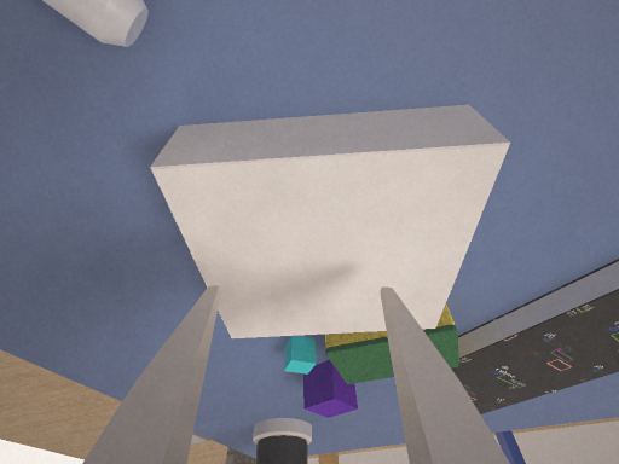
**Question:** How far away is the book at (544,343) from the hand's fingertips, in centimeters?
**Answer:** 25.4

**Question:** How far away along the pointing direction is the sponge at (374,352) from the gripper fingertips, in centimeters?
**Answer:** 3.1

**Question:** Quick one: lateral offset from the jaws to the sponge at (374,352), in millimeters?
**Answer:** 58 right

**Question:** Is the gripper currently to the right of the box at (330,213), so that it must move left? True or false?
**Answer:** False.

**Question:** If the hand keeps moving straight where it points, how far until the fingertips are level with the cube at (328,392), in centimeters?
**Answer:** 2.8

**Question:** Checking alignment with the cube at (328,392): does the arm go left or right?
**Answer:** right

